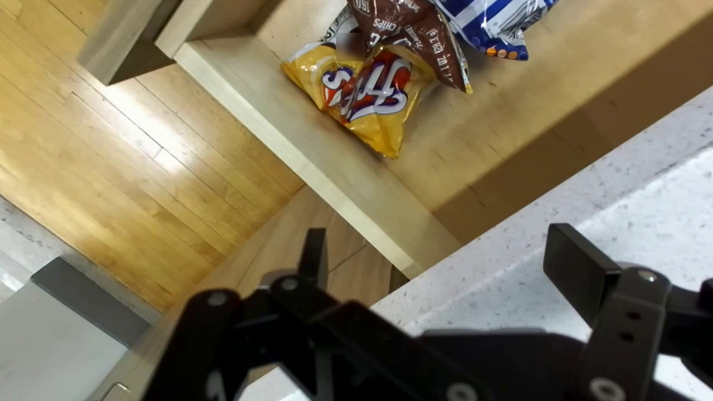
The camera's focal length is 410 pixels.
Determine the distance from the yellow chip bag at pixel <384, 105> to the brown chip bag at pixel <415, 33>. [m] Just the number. 0.053
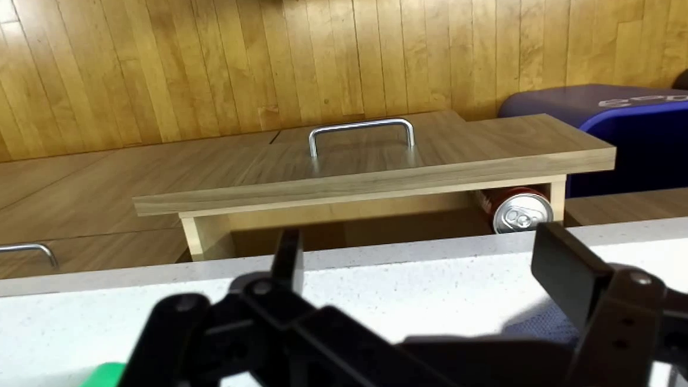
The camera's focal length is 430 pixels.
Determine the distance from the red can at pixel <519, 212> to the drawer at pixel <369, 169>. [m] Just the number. 0.151
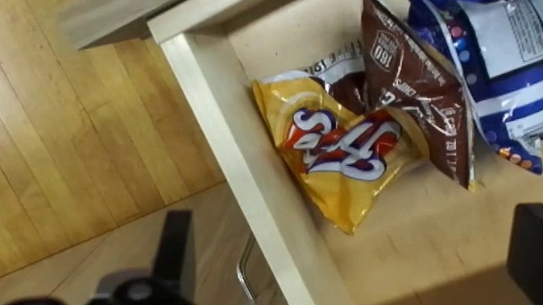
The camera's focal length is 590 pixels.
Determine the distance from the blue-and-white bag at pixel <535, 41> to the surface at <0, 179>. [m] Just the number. 1.202
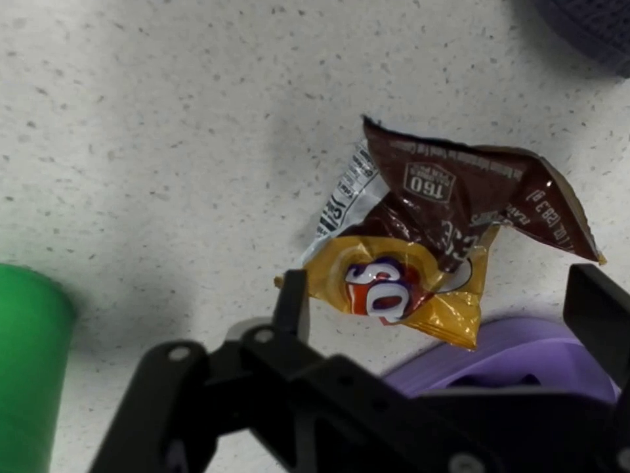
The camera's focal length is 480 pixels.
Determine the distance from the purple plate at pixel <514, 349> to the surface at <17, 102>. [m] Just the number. 0.246
